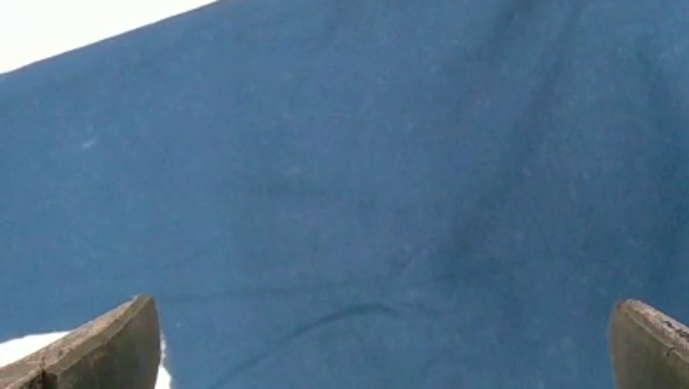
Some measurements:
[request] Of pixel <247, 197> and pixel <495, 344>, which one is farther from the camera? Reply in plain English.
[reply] Between pixel <495, 344> and pixel <247, 197>, the object deeper in the scene is pixel <247, 197>.
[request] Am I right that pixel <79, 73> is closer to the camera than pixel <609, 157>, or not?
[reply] no
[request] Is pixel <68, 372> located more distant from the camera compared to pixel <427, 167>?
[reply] no
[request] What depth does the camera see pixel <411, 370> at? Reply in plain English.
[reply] Pixel <411, 370> appears at a camera distance of 262 mm.
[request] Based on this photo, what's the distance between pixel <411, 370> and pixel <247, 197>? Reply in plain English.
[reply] distance from pixel <411, 370> to pixel <247, 197> is roughly 93 mm
